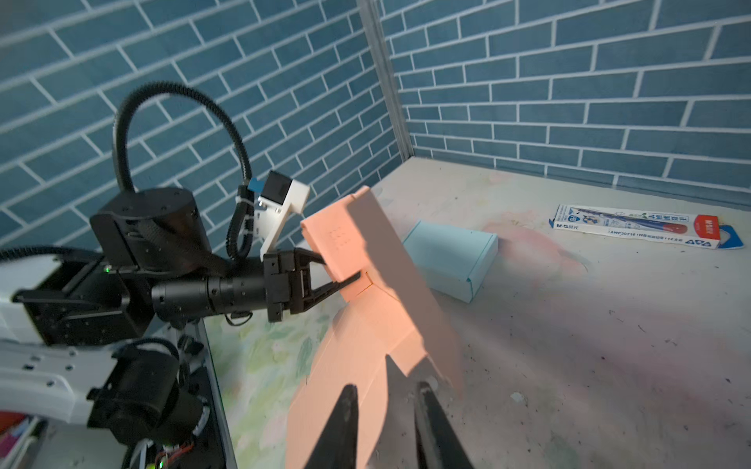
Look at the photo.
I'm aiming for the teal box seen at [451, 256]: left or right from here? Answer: right
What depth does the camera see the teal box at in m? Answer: roughly 0.436 meters
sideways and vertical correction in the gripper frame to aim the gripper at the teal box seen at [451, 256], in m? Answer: right 0.118 meters; down 0.125 meters
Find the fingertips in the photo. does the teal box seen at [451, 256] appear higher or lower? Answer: higher
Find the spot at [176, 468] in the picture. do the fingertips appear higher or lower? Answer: higher
